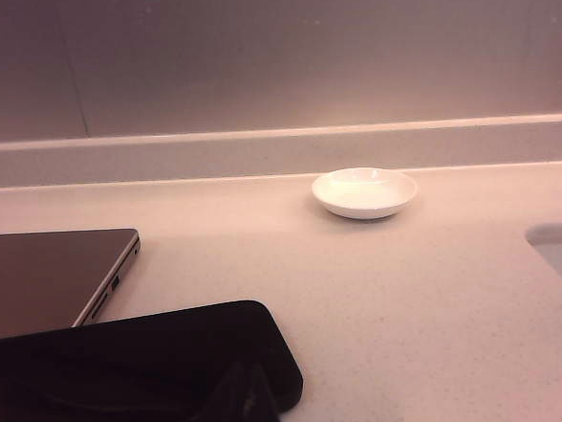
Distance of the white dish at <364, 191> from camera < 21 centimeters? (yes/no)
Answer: No.
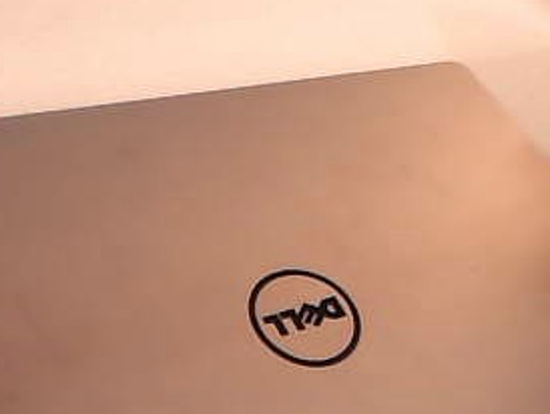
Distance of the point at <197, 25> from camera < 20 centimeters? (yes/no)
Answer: No.
